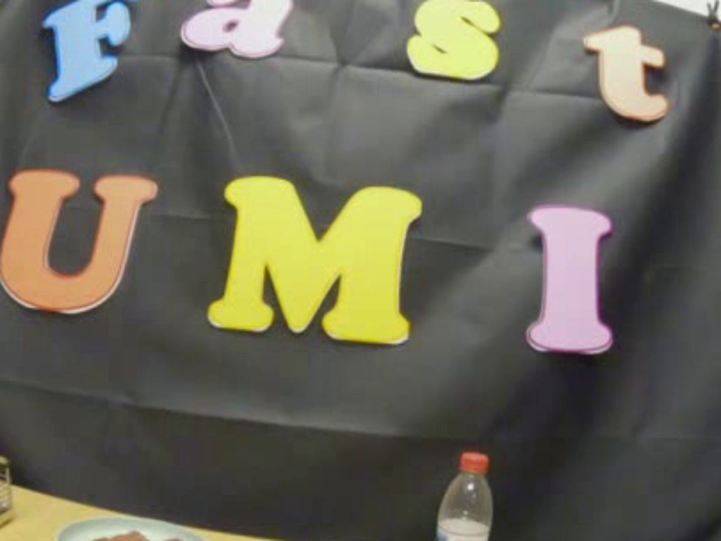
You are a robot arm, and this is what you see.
<question>Estimate the distance between the camera and the point at 565,13. I need it in cm.</question>
<answer>approximately 113.5 cm</answer>
<question>how far is the point at 565,13 from the point at 558,237 in real life
I need it in cm.</question>
<answer>approximately 63.3 cm</answer>
<question>Compute the depth of the point at 310,123 in camera coordinates. I need it in cm.</question>
<answer>approximately 108.1 cm</answer>
